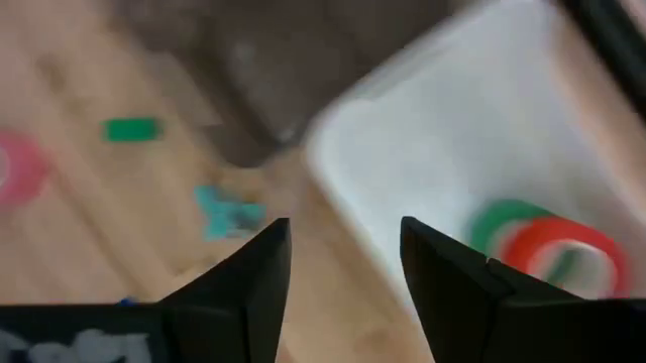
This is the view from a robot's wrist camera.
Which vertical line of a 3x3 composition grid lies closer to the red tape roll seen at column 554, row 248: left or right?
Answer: right
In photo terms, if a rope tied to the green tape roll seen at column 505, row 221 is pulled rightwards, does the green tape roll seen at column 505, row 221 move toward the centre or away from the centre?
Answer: away from the centre
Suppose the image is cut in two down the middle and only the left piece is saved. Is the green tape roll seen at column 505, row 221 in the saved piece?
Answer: no
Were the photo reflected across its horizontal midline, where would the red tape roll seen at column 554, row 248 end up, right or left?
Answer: right
